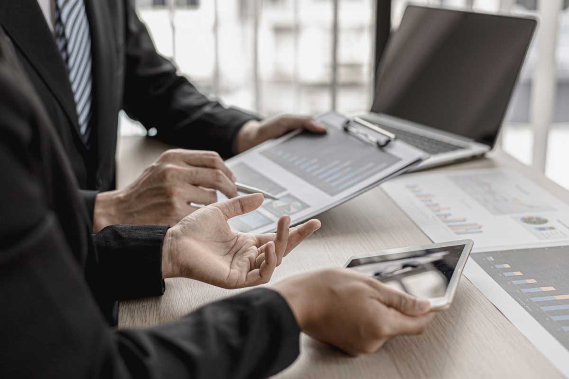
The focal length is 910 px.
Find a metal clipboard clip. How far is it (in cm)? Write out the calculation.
Pixel: (367, 136)
Edges: (344, 122), (392, 140)
Size in pixels = √((392 - 344)² + (140 - 122)²) = 51 px
Physical size ≈ 7.2 cm
Distance from the camera = focal length · physical size / size in pixels = 910 · 7.2 / 51 = 128.5 cm
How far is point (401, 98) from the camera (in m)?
1.504
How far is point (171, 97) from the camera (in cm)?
153.5
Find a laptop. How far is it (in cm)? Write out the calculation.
Pixel: (448, 80)
Edges: (402, 139), (500, 16)
Size in pixels = √((500 - 402)² + (139 - 16)²) = 157 px
Physical size ≈ 24.8 cm
Distance from the camera = focal length · physical size / size in pixels = 910 · 24.8 / 157 = 143.7 cm
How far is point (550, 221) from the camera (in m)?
1.143
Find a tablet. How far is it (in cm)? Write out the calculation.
Pixel: (418, 269)
Edges: (344, 266), (461, 271)
Size in pixels = √((461 - 344)² + (271 - 266)²) = 117 px
Physical size ≈ 12.7 cm
Distance from the camera = focal length · physical size / size in pixels = 910 · 12.7 / 117 = 98.8 cm
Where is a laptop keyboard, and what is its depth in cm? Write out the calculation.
Pixel: (422, 141)
Edges: (380, 127), (463, 148)
Size in pixels = √((463 - 380)² + (148 - 127)²) = 86 px
Physical size ≈ 13.3 cm
Distance from the camera = focal length · physical size / size in pixels = 910 · 13.3 / 86 = 140.7 cm
